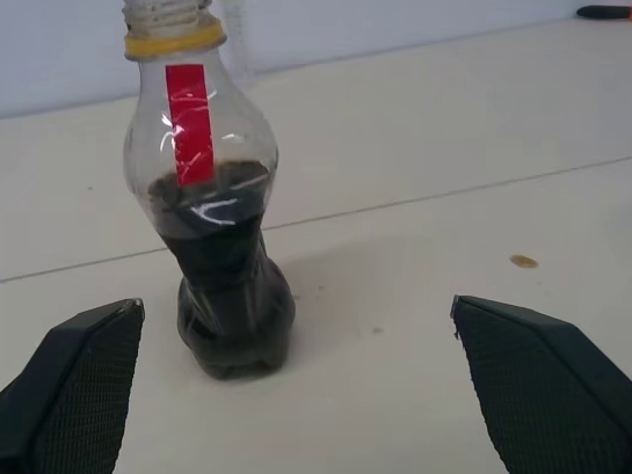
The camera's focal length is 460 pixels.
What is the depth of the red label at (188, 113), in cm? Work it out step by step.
Physical size ≈ 3.7 cm
Edge pixels: (183, 65), (197, 182)
Apparent size = sqrt((197 - 183)^2 + (182 - 65)^2) = 118 px
Depth = focal length * physical size / apparent size = 460 * 3.7 / 118 = 14.4 cm
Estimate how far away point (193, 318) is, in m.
0.193
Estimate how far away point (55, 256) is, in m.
0.319
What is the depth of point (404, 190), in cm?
32.1
